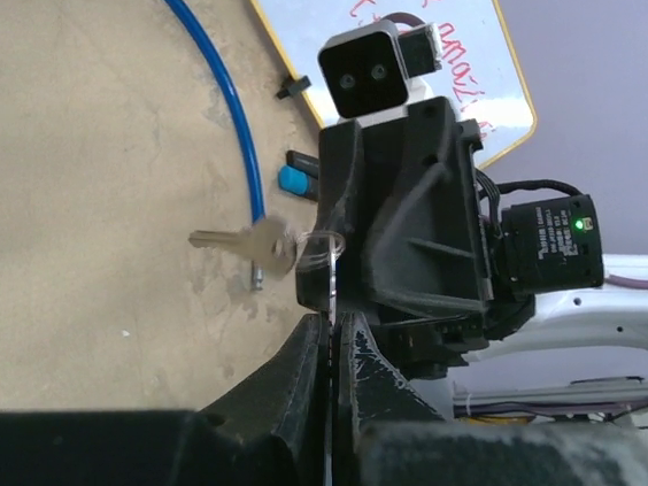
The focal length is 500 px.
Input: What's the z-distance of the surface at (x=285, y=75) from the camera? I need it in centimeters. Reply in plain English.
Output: The camera is 60.3 centimeters from the surface at (x=285, y=75).
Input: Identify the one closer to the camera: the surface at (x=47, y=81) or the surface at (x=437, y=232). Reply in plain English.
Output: The surface at (x=437, y=232), by the look of it.
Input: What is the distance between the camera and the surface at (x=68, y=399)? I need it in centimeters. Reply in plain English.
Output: 32.1 centimeters.
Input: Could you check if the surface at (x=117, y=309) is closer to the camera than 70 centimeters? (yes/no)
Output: yes
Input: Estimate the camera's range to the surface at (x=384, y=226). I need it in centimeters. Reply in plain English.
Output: 16.6 centimeters from the camera.
